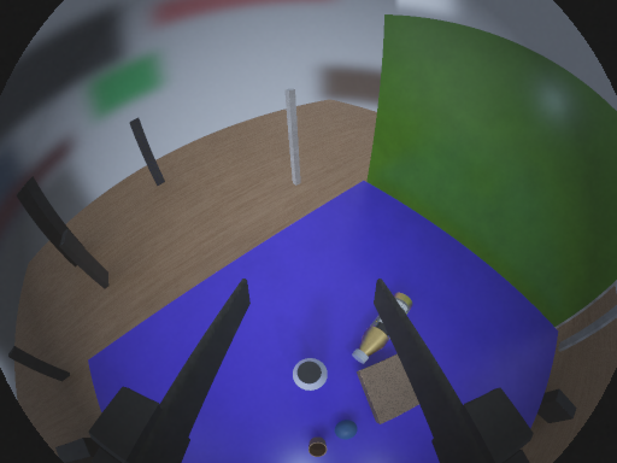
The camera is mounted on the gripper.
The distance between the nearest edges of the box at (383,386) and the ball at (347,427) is 38 millimetres.
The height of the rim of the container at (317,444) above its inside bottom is 39 millimetres.
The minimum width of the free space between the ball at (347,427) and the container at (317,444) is 24 millimetres.
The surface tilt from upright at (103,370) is 90°.
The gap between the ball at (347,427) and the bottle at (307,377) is 79 millimetres.
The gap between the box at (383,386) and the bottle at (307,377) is 61 millimetres.
